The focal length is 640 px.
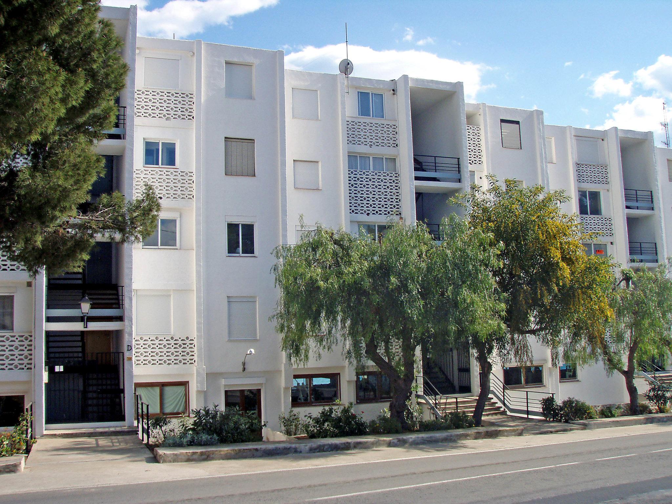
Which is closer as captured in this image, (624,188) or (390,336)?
(390,336)

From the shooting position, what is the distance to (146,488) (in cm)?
1179

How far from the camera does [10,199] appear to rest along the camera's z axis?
12.4m

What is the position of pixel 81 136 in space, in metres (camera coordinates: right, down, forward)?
(-5.25, -2.38, 13.22)

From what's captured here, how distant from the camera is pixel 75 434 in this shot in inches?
745

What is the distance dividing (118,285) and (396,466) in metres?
12.8

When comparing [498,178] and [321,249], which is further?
[498,178]

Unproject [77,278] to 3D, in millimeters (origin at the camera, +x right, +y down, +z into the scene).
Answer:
(-9629, 995, 23891)

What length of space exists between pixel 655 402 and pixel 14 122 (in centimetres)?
2521

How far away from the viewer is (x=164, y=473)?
43.2 feet

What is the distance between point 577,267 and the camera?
19.5m

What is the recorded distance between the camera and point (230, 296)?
73.8ft

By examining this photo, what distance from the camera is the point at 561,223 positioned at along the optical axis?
19.9m

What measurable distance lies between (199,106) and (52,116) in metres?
12.4

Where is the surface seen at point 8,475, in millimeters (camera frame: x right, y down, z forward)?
(-6462, 4412, 12648)

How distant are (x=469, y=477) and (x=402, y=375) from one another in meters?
6.66

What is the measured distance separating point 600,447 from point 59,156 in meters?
15.0

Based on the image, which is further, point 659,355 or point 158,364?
point 659,355

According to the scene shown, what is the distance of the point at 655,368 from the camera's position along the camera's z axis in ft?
97.0

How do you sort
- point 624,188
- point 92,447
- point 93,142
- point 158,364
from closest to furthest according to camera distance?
point 93,142 → point 92,447 → point 158,364 → point 624,188

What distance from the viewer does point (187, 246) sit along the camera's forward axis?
72.9ft

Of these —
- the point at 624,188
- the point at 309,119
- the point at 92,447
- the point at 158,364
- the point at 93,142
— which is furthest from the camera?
the point at 624,188

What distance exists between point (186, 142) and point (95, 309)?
6.52 metres
